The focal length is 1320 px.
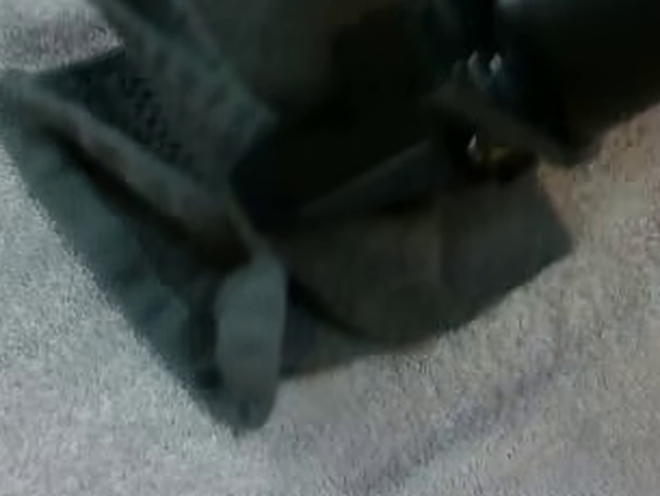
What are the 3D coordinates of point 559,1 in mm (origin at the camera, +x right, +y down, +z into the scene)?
(49, -52, 279)

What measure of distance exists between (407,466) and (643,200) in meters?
0.143

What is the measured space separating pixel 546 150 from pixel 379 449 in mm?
137

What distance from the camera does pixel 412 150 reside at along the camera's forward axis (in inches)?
12.14

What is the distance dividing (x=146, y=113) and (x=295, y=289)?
0.075 meters

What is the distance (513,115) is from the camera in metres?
0.287

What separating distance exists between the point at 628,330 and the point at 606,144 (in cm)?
7.5

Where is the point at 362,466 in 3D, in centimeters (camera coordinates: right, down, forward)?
(1.0, 6.7, 40.0)

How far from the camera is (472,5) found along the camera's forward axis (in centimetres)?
28.8

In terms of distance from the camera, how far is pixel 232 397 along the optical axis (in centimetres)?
39.7

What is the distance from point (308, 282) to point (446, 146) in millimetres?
93

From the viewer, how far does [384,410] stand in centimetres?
41.0

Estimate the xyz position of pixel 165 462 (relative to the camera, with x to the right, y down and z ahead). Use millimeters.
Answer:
(-48, 62, 383)

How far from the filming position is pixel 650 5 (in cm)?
27.3

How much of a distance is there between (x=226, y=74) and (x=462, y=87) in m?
0.143

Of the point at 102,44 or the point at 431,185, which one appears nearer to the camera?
the point at 431,185

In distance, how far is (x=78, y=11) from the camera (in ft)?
1.454

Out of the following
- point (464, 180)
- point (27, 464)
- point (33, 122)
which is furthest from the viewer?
point (33, 122)

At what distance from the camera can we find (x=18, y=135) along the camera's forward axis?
0.416 meters

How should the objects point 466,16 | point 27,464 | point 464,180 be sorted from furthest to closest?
point 27,464
point 464,180
point 466,16

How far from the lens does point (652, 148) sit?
48.7 cm

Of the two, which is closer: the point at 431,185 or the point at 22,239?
the point at 431,185

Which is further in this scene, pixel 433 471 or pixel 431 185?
pixel 433 471
